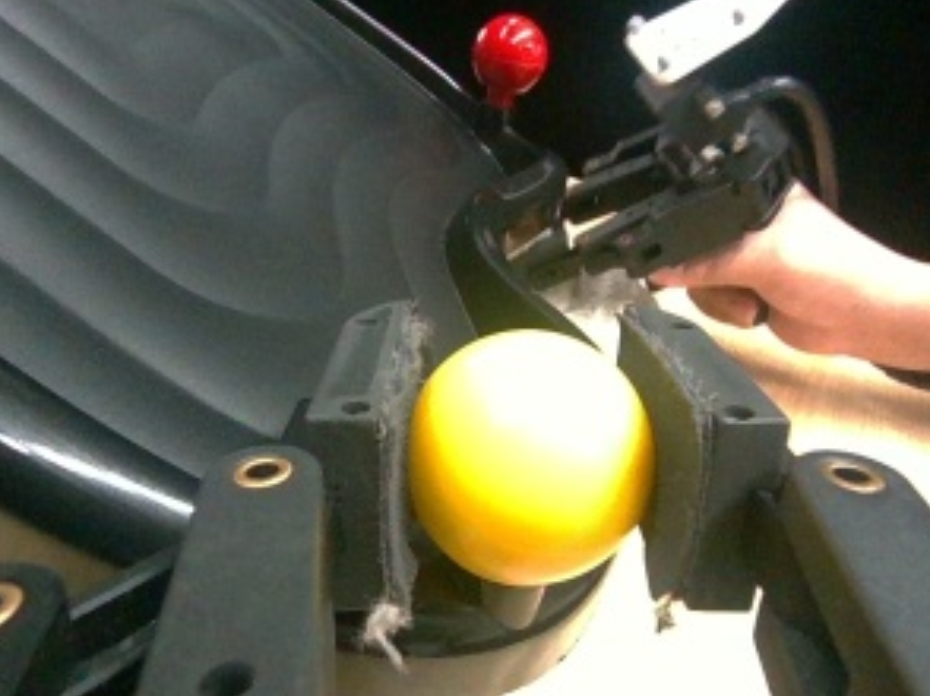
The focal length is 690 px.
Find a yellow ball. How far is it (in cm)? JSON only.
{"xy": [529, 422], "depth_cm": 8.6}
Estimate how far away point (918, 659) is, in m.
0.050
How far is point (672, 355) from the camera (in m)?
0.091
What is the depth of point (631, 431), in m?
0.089
